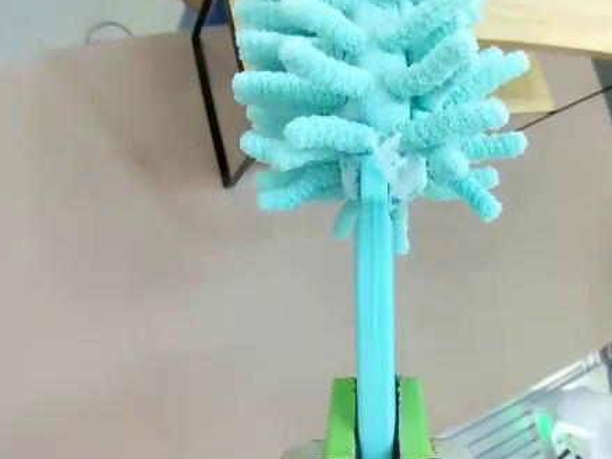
What's the range from the camera to the duster seen at (371,78)? No need to be exact. Tell me briefly.
Answer:
Somewhere near 12 centimeters.
closest to cam between the spot at pixel (386,77) and the spot at pixel (46,369)? Answer in a sentence.
Answer:
The spot at pixel (386,77) is closest.
Which of the spot at pixel (7,272) and the spot at pixel (299,412) is at the front, depth-wise? Answer in a sentence.
Answer:
The spot at pixel (7,272) is closer to the camera.
